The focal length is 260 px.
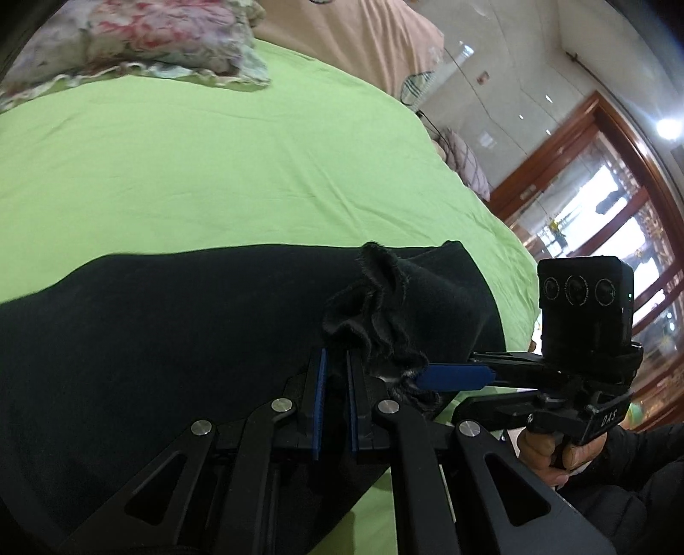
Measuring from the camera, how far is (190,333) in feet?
0.363

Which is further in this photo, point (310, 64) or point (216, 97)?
point (310, 64)

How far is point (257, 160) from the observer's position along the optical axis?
0.221m

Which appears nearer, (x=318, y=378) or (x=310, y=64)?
(x=318, y=378)

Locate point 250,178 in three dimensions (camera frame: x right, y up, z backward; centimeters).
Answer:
(-7.4, 9.3, -20.4)

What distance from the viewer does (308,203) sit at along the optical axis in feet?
0.733

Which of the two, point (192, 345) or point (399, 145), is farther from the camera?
point (399, 145)

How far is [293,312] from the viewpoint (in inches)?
5.51

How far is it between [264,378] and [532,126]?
2.160 metres

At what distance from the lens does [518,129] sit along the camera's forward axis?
1300mm

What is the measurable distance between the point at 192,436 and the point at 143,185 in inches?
6.31

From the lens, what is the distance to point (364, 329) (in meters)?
0.115

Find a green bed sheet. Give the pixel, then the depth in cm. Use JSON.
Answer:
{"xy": [256, 162], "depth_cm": 21.8}

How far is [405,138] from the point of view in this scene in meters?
0.526

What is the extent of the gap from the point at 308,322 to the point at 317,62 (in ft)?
1.926

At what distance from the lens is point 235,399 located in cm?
11.0

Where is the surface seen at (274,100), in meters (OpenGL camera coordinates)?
(-0.090, 0.267, -0.301)

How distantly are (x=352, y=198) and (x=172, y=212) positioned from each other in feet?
0.578
